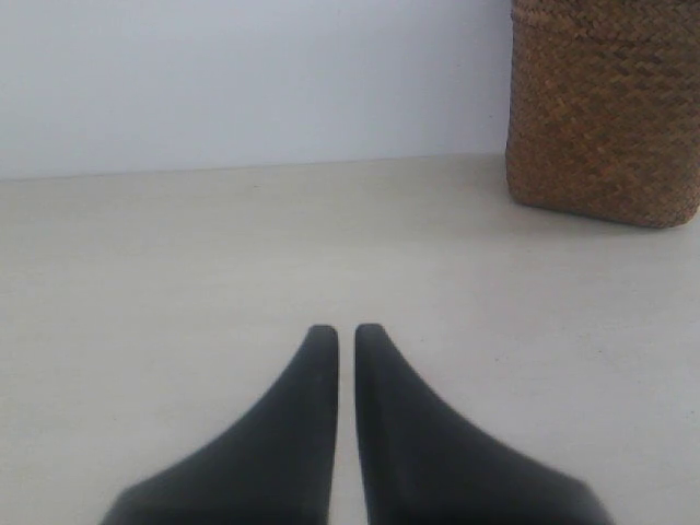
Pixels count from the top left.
Is the wicker basket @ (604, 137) within a radius of 0.8m around the gripper fingertips? Return JSON.
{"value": true}
